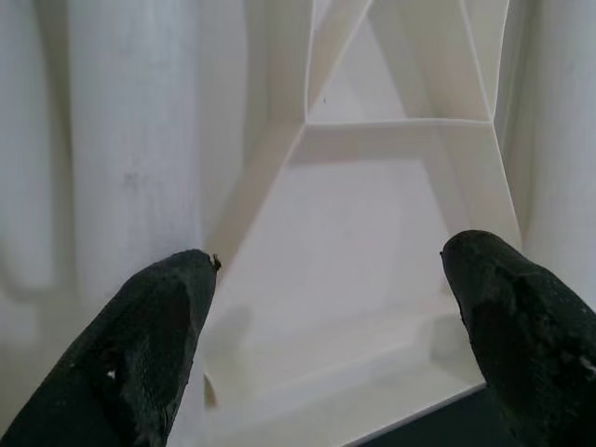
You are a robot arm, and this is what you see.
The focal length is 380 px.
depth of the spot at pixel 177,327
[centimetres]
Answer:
around 7.9 centimetres
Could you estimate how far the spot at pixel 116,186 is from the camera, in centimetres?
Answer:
around 9.1 centimetres
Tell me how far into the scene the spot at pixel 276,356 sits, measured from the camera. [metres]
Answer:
around 0.180 metres
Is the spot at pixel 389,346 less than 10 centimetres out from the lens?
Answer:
no
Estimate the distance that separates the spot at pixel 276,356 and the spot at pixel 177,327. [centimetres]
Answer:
around 11.1 centimetres
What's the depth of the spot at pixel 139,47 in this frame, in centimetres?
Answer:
around 8.8 centimetres
